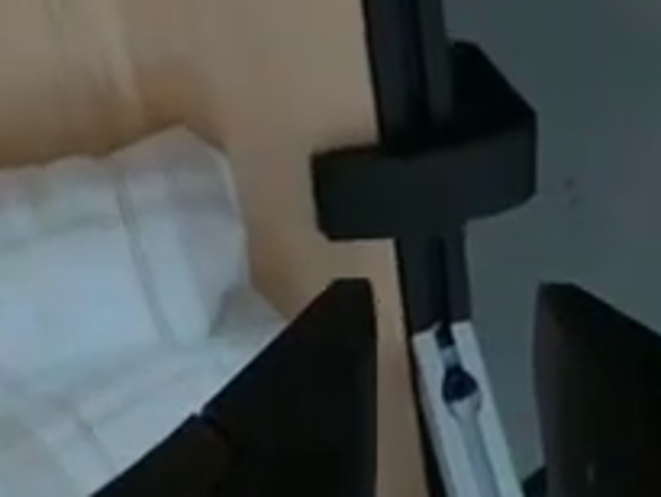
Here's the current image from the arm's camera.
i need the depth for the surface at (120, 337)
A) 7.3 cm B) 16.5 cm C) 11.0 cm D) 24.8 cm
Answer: D)
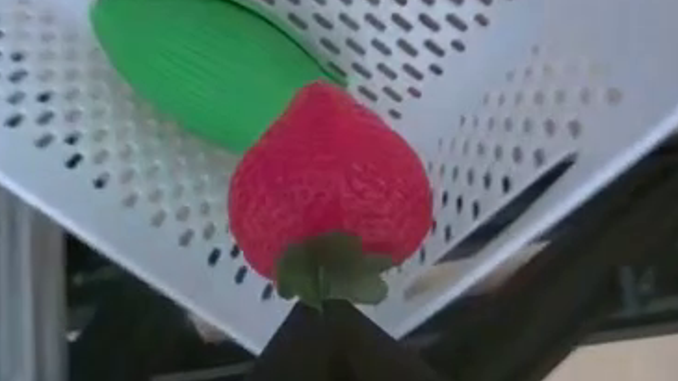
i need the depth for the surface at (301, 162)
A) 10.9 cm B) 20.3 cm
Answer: A)
